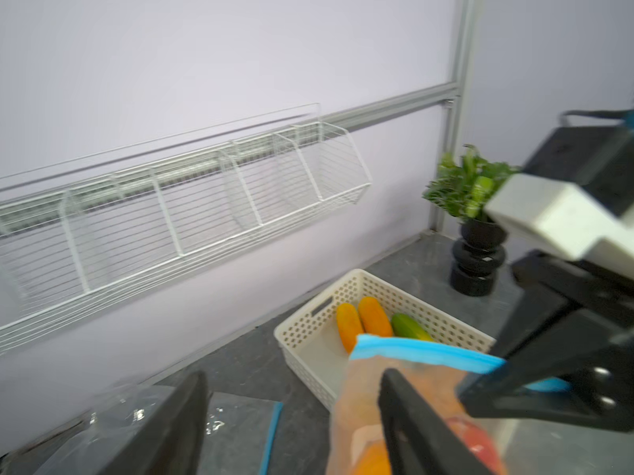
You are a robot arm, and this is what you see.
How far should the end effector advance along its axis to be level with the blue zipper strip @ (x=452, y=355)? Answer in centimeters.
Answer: That'd be 4.5 centimeters.
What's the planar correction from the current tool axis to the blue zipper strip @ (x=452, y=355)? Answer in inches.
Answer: It's 3.7 inches to the right and 1.6 inches down in the gripper's frame.
